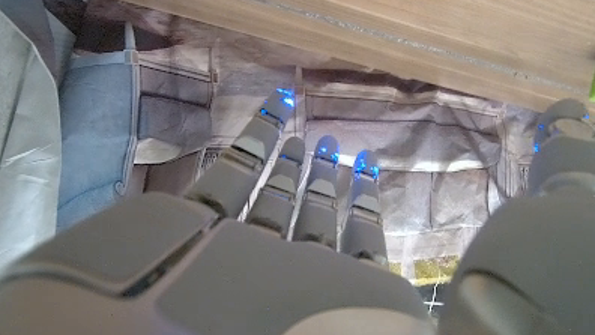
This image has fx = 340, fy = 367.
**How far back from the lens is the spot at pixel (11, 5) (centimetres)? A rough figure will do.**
about 65 centimeters

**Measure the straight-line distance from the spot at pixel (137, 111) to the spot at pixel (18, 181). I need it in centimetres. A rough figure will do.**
about 23 centimeters

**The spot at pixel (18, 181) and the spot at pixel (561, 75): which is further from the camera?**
the spot at pixel (18, 181)

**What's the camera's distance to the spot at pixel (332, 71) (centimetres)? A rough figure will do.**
about 78 centimeters

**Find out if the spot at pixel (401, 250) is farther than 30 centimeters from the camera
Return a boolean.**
true

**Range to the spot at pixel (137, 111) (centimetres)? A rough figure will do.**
about 79 centimeters

